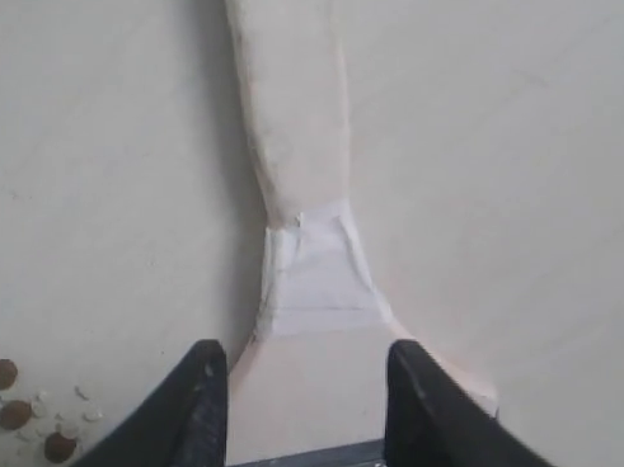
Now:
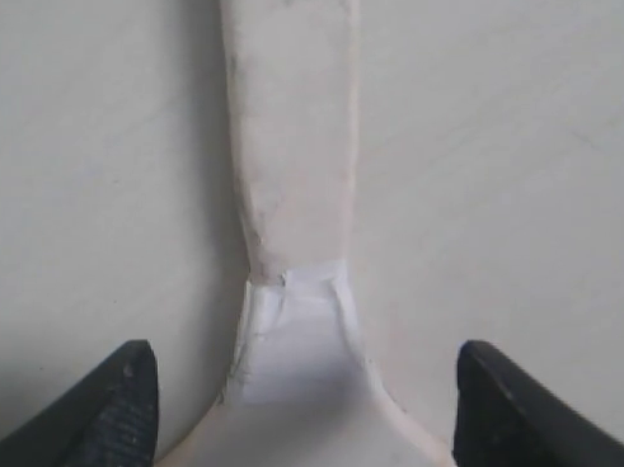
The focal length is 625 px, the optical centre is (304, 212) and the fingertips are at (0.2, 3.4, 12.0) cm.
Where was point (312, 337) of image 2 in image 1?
[327, 269]
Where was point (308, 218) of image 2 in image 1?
[313, 164]
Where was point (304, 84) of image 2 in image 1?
[299, 48]
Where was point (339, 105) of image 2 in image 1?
[330, 64]
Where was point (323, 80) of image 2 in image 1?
[315, 44]
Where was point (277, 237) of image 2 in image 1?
[289, 184]
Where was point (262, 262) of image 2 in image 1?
[278, 207]
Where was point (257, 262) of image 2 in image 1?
[273, 208]
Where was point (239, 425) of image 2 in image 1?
[273, 358]
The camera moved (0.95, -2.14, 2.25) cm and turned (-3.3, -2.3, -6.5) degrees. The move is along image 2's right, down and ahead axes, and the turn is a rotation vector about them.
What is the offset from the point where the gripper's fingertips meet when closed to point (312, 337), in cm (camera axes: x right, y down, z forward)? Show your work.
Match in image 1: (327, 269)
Lens distortion: small
Without the rotation = (327, 269) rotated by (3.3, 2.3, 6.5) degrees = (347, 237)
Parallax in y = 237 - 337 = -100 px
Pixels from centre = 237 - 212 = 25 px
Depth = (focal length * move down - pixels from centre * move ahead) / parallax = (625 * (-2.14) - 25 * 2.25) / (-100) = (-1337.5 - 56.25) / (-100) = -1393.75 / (-100) = 13.9 cm
Right of the camera = (x - centre x) * depth / focal length = (312 - 304) * 13.9 / 625 = 0.2 cm
Down from the camera = (y - centre y) * depth / focal length = (337 - 212) * 13.9 / 625 = 2.8 cm
From the fingertips = (right, down, depth) - fingertips = (0.2, 2.8, 13.9) - (0.2, 3.4, 12.0) = (0.0, -0.6, 1.9) cm
Between the fingers? no
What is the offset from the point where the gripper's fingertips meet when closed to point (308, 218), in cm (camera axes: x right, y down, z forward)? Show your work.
Match in image 1: (313, 164)
Lens distortion: small
Without the rotation = (313, 164) rotated by (3.3, 2.3, 6.5) degrees = (346, 130)
Parallax in y = 130 - 218 = -88 px
Pixels from centre = 130 - 212 = -82 px
Depth = (focal length * move down - pixels from centre * move ahead) / parallax = (625 * (-2.14) - (-82) * 2.25) / (-88) = (-1337.5 - (-184.5)) / (-88) = -1153 / (-88) = 13.1 cm
Right of the camera = (x - centre x) * depth / focal length = (308 - 304) * 13.1 / 625 = 0.1 cm
Down from the camera = (y - centre y) * depth / focal length = (218 - 212) * 13.1 / 625 = 0.1 cm
From the fingertips = (right, down, depth) - fingertips = (0.1, 0.1, 13.1) - (0.2, 3.4, 12.0) = (-0.1, -3.3, 1.1) cm
Between the fingers? no
